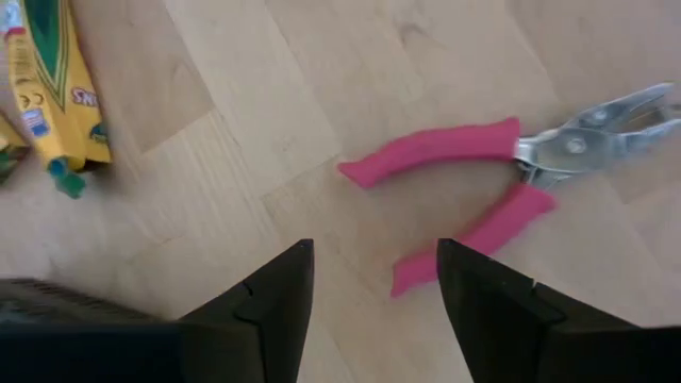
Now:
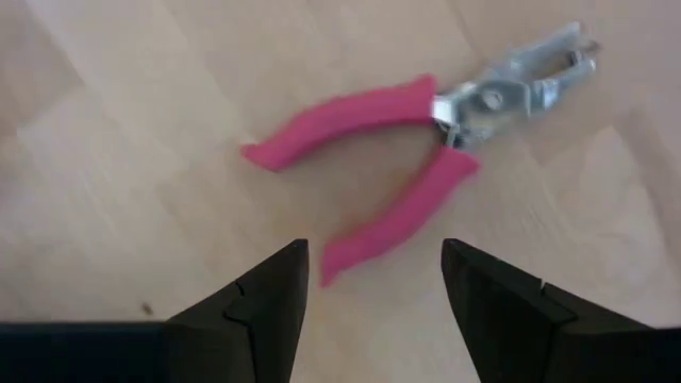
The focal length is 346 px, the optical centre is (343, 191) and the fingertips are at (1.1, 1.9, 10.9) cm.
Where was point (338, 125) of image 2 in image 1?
[428, 153]
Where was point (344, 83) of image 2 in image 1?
[436, 120]
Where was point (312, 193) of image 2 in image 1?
[398, 213]
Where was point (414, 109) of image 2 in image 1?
[498, 147]
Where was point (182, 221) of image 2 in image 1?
[281, 227]
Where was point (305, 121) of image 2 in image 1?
[398, 147]
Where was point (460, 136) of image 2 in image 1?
[540, 175]
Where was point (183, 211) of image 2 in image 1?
[283, 218]
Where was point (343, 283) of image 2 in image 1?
[414, 297]
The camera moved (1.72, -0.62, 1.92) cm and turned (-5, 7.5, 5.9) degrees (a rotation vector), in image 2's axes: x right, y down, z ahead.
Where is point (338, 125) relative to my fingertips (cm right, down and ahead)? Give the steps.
In image 1: (428, 153)
Lens distortion: small
Without the rotation = (428, 153) rotated by (5, -7.5, -5.9) degrees = (376, 117)
Disparity in x = 376 − 338 = 38 px
Pixels from centre = 376 − 343 = 33 px
Depth = (focal length × move right − pixels from centre × move ahead) ÷ disparity = (346 × 1.72 − 33 × 1.92) ÷ 38 = (595.12 − 63.36) ÷ 38 = 531.76 ÷ 38 = 14.0 cm
Right of the camera = (x − centre x) × depth ÷ focal length = (338 − 343) × 14.0 ÷ 346 = -0.2 cm
Down from the camera = (y − centre y) × depth ÷ focal length = (125 − 191) × 14.0 ÷ 346 = -2.7 cm
From the fingertips = (right, down, depth) − fingertips = (-0.2, -2.7, 14.0) − (1.1, 1.9, 10.9) = (-1.3, -4.6, 3.1) cm
Between the fingers? no
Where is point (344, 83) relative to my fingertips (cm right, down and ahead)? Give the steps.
In image 1: (436, 120)
Lens distortion: small
Without the rotation = (436, 120) rotated by (5, -7.5, -5.9) degrees = (381, 83)
Disparity in x = 381 − 344 = 37 px
Pixels from centre = 381 − 343 = 38 px
Depth = (focal length × move right − pixels from centre × move ahead) ÷ disparity = (346 × 1.72 − 38 × 1.92) ÷ 37 = (595.12 − 72.96) ÷ 37 = 522.16 ÷ 37 = 14.1 cm
Right of the camera = (x − centre x) × depth ÷ focal length = (344 − 343) × 14.1 ÷ 346 = 0.0 cm
Down from the camera = (y − centre y) × depth ÷ focal length = (83 − 191) × 14.1 ÷ 346 = -4.4 cm
From the fingertips = (right, down, depth) − fingertips = (0.0, -4.4, 14.1) − (1.1, 1.9, 10.9) = (-1.1, -6.3, 3.2) cm
Between the fingers? no
